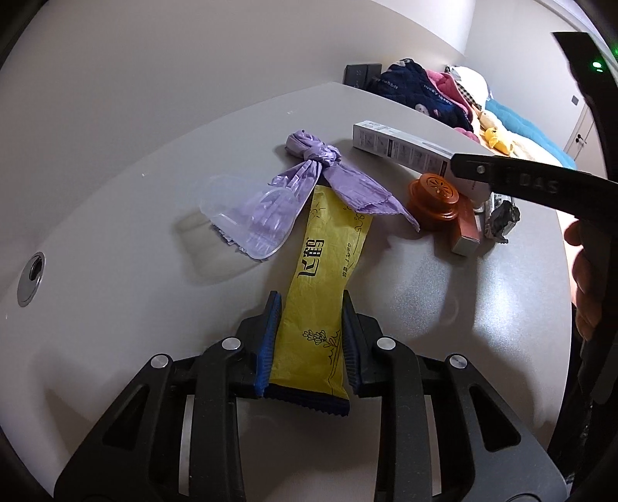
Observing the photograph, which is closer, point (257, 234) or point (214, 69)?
point (257, 234)

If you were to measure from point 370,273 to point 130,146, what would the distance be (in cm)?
27.9

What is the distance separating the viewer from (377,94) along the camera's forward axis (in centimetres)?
48.2

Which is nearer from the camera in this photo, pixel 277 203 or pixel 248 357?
pixel 248 357

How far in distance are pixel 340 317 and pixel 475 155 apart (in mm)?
140

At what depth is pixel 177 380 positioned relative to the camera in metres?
0.061

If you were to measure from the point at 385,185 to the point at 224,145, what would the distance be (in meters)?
0.172

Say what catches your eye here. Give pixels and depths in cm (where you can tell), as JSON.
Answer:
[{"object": "white thermometer box", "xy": [401, 149], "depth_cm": 19.9}, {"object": "orange lid", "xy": [434, 197], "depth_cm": 15.3}, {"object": "yellow wrapper", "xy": [320, 294], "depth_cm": 11.0}, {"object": "round metal grommet", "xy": [33, 274]}, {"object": "pink box", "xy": [467, 232], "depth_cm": 15.2}, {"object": "clear plastic cup", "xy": [247, 216]}]

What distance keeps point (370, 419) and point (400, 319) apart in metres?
0.062

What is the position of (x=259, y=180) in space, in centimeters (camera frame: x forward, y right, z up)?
(19.6, -4.4, 5.5)

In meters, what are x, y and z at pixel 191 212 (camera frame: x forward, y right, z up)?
(0.170, -0.094, 0.026)

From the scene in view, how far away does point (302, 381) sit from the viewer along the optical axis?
8.6cm

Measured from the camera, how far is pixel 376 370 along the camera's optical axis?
0.069m

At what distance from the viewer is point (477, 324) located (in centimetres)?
12.8

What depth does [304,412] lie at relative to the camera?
0.319 ft

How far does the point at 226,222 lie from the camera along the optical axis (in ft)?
0.542

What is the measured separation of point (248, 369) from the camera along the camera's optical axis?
0.070 meters

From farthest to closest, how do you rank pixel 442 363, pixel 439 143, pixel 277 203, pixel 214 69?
pixel 439 143 → pixel 214 69 → pixel 277 203 → pixel 442 363
